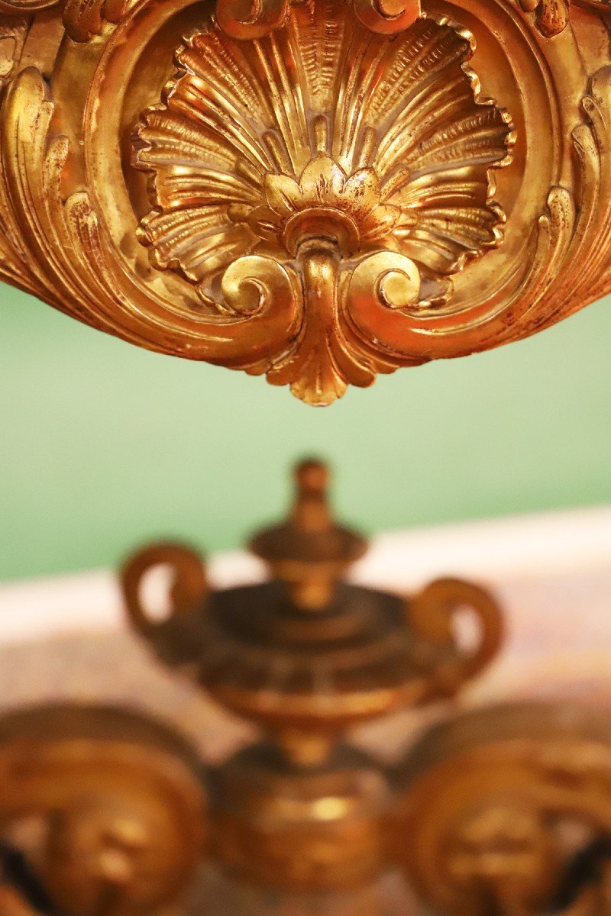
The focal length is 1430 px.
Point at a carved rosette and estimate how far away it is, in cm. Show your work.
Pixel: (322, 179)
Edges: (157, 266), (476, 96)
Size in pixels = √((476 − 157)² + (266 − 96)²) = 361 px
Actual size ≈ 14.1 cm
Distance = focal length × actual size / size in pixels = 1430 × 14.1 / 361 = 55.9 cm
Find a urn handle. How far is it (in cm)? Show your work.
Pixel: (442, 622)
Edges: (439, 578), (477, 673)
Size in pixels = √((477 − 439)² + (673 − 578)²) = 102 px
Actual size ≈ 5.0 cm
Distance = focal length × actual size / size in pixels = 1430 × 5.0 / 102 = 70.1 cm
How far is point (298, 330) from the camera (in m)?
0.563
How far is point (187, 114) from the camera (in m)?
0.554
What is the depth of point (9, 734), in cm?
62.5
